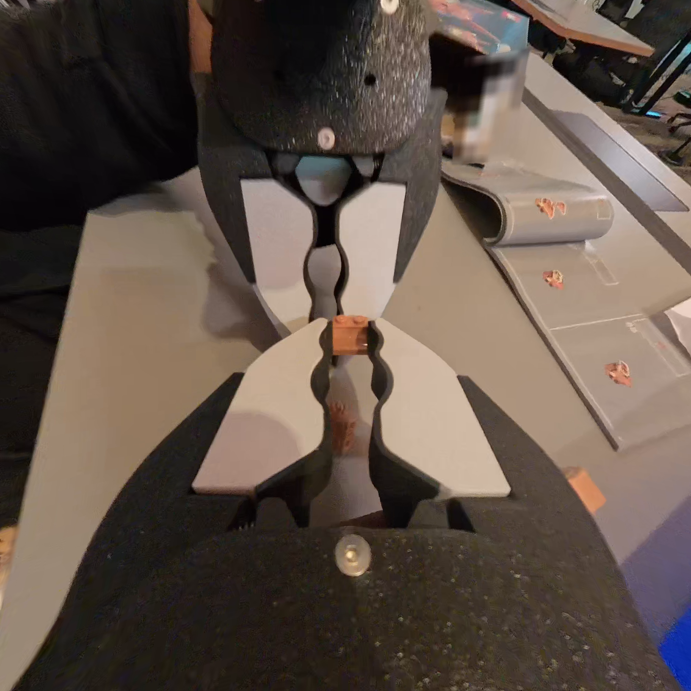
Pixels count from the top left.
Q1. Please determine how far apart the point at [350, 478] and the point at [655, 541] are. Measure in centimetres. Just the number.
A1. 19

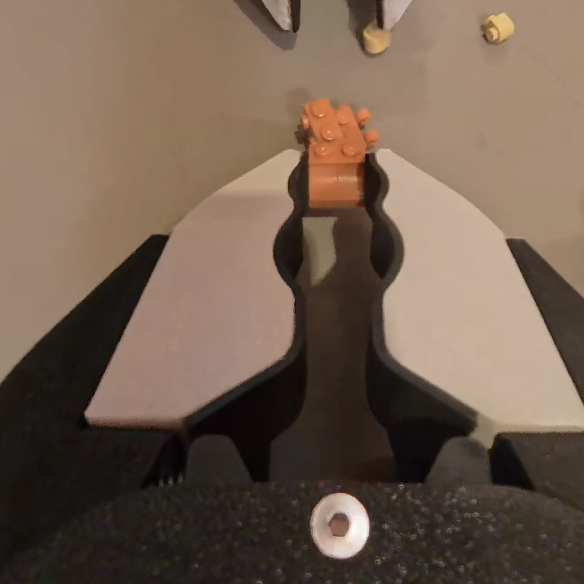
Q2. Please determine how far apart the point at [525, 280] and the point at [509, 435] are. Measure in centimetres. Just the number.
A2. 3

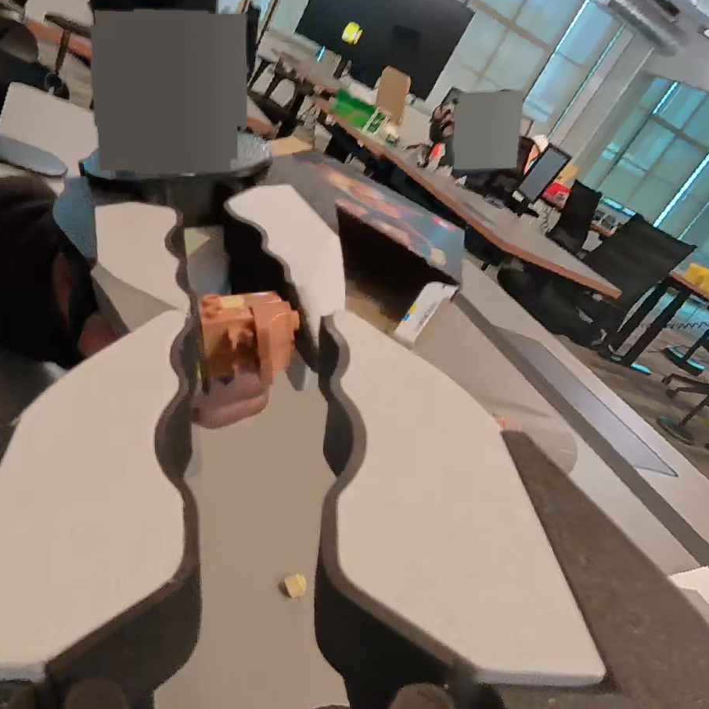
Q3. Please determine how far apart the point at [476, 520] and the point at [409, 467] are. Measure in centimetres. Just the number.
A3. 1

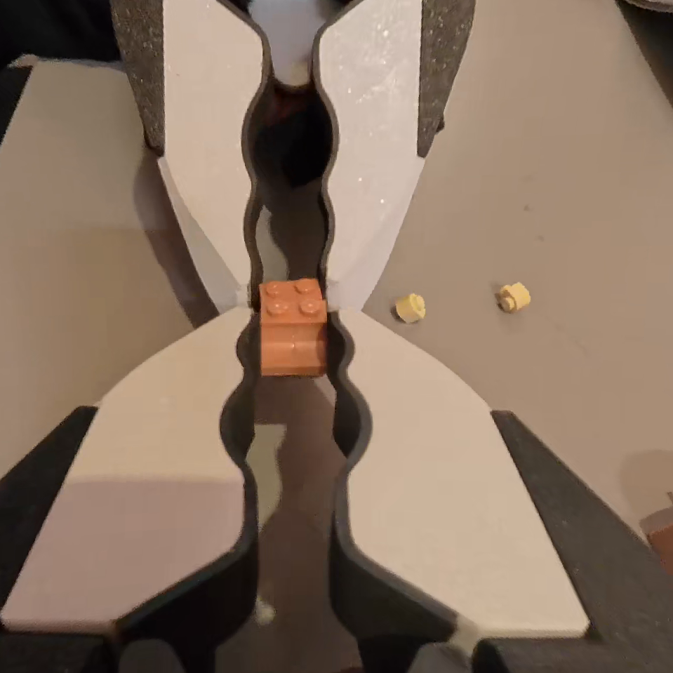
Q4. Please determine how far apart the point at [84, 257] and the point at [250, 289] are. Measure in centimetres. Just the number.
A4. 9

